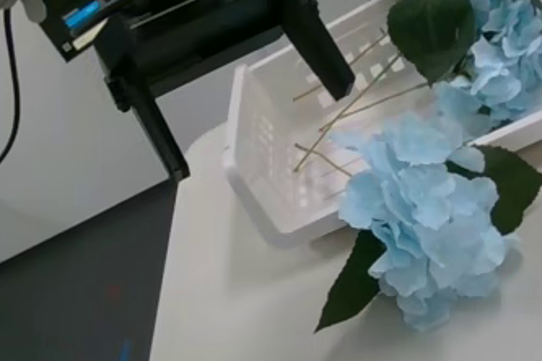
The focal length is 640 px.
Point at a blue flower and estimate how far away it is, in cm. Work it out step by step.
Pixel: (437, 236)
Opposite edges: (377, 237), (489, 179)
Apparent size = √((489 - 377)² + (237 - 179)²) = 126 px
Actual size ≈ 8.6 cm
Distance from the camera = focal length × actual size / apparent size = 640 × 8.6 / 126 = 43.7 cm
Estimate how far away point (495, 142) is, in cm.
56.3
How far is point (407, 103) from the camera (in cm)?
75.0
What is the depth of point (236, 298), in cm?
65.5
